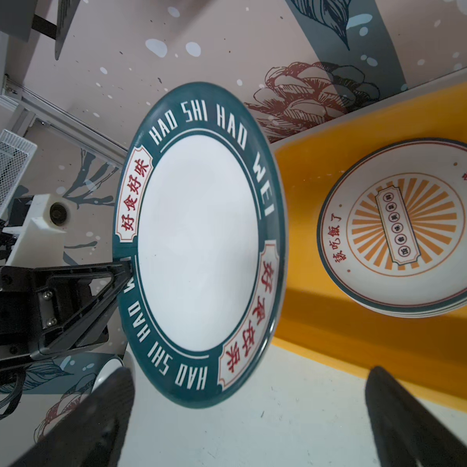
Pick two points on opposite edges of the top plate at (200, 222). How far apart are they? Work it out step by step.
Real span ≈ 16.4 cm
Edge pixels: (200, 83), (200, 406)
Span in pixels = 406 - 83 = 323 px
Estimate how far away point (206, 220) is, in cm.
16.7
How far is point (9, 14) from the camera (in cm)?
21.1
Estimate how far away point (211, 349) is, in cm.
14.9
